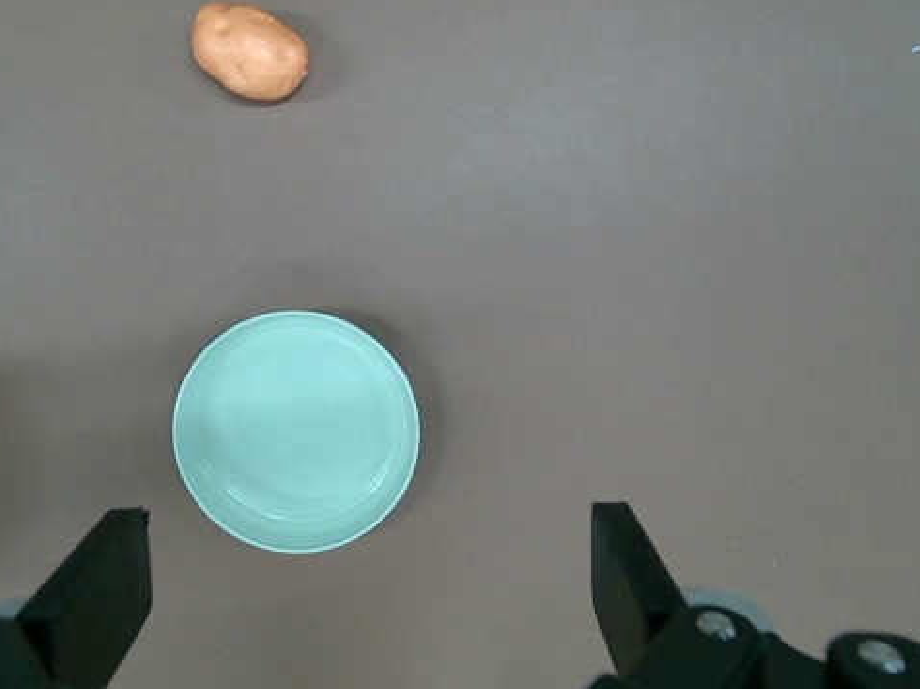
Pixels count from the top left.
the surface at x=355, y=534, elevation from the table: 2.7 centimetres.
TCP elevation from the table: 46.6 centimetres.
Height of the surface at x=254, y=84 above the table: 4.4 centimetres.
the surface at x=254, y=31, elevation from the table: 5.1 centimetres.
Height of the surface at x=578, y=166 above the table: 0.0 centimetres.
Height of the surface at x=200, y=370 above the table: 2.3 centimetres.
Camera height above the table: 61.9 centimetres.
